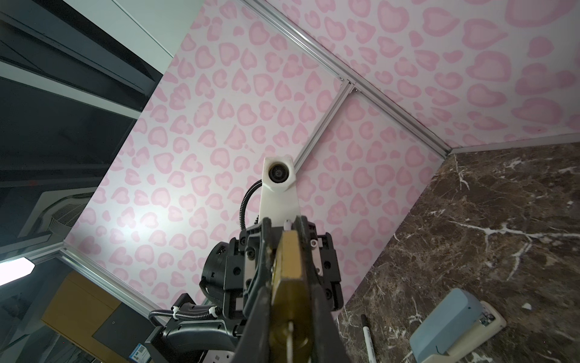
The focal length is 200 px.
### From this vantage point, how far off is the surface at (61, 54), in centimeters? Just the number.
182

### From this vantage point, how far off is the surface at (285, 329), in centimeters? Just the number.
7

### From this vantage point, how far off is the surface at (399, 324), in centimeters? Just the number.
47

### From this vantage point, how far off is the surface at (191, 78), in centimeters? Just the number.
71

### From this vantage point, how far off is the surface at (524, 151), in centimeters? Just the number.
44

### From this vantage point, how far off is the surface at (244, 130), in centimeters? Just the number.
72

